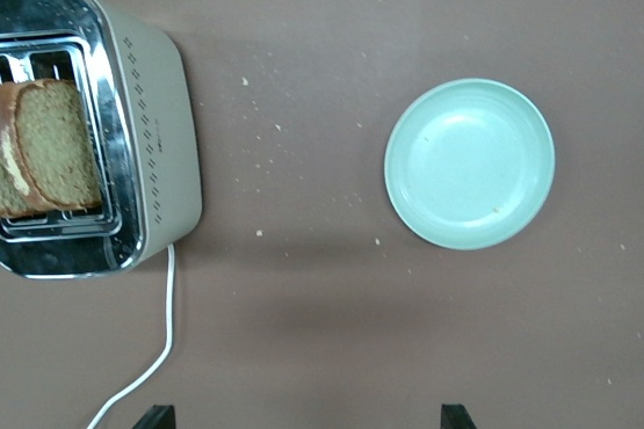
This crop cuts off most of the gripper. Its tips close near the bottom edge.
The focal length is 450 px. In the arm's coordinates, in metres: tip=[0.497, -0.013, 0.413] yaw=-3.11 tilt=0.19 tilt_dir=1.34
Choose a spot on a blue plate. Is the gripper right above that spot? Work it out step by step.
Blue plate: at (469, 152)
Where the gripper would land: (345, 204)
Offset right in the image ~ 0.150 m
Offset up in the image ~ 0.063 m
Image right, in the arm's axes = (cos(yaw), sin(yaw)) = (cos(-3.11), sin(-3.11)) = (-1.000, -0.032)
Image up, in the arm's axes = (-sin(yaw), cos(yaw)) = (0.032, -1.000)
Move = offset right * image right + offset up * image up = 0.150 * (-1.000, -0.032) + 0.063 * (0.032, -1.000) = (-0.148, -0.068) m
Target = tip + move = (0.497, -0.013) + (-0.148, -0.068) = (0.349, -0.081) m
Distance to move = sqrt((-0.148)**2 + (-0.068)**2) = 0.163 m
Lined up (within 0.02 m)? 0.163 >= 0.02, so no
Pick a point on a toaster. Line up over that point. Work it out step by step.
Toaster: at (30, 29)
Where the gripper would land: (345, 204)
Offset right in the image ~ -0.244 m
Offset up in the image ~ 0.179 m
Image right, in the arm's axes = (cos(yaw), sin(yaw)) = (cos(-3.11), sin(-3.11)) = (-1.000, -0.032)
Image up, in the arm's axes = (-sin(yaw), cos(yaw)) = (0.032, -1.000)
Move = offset right * image right + offset up * image up = -0.244 * (-1.000, -0.032) + 0.179 * (0.032, -1.000) = (0.250, -0.171) m
Target = tip + move = (0.497, -0.013) + (0.250, -0.171) = (0.747, -0.184) m
Distance to move = sqrt(0.250**2 + (-0.171)**2) = 0.303 m
Lined up to begin with (within 0.02 m)? 0.303 >= 0.02, so no
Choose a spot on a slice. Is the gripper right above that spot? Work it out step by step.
Slice: at (44, 140)
Where the gripper would land: (345, 204)
Offset right in the image ~ -0.232 m
Offset up in the image ~ 0.092 m
Image right, in the arm's axes = (cos(yaw), sin(yaw)) = (cos(-3.11), sin(-3.11)) = (-1.000, -0.032)
Image up, in the arm's axes = (-sin(yaw), cos(yaw)) = (0.032, -1.000)
Move = offset right * image right + offset up * image up = -0.232 * (-1.000, -0.032) + 0.092 * (0.032, -1.000) = (0.235, -0.085) m
Target = tip + move = (0.497, -0.013) + (0.235, -0.085) = (0.732, -0.098) m
Distance to move = sqrt(0.235**2 + (-0.085)**2) = 0.250 m
Lined up (within 0.02 m)? 0.250 >= 0.02, so no
